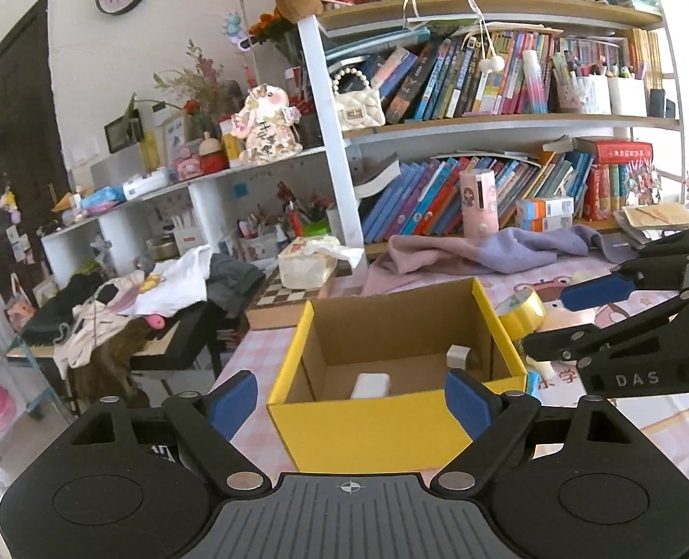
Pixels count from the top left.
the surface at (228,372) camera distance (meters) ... 0.576
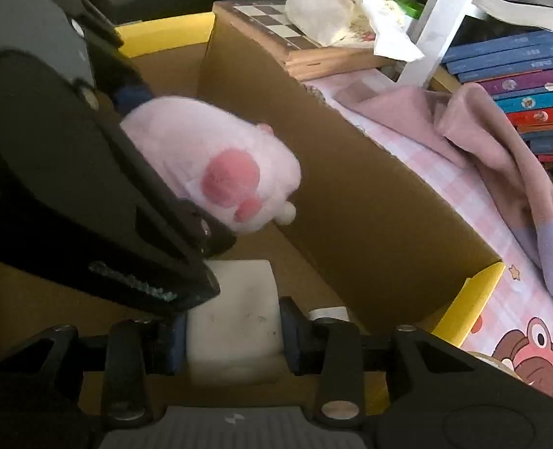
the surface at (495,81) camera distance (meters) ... 0.449
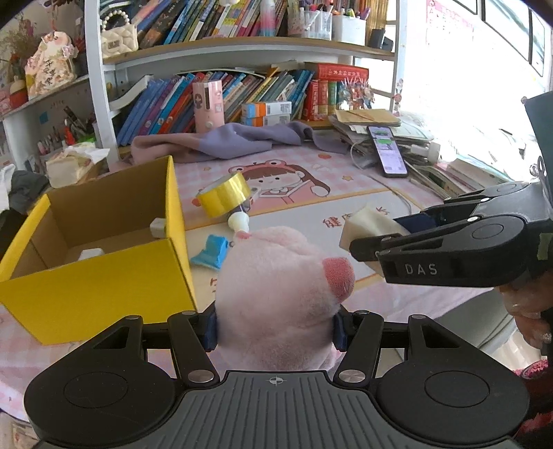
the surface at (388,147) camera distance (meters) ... 0.588
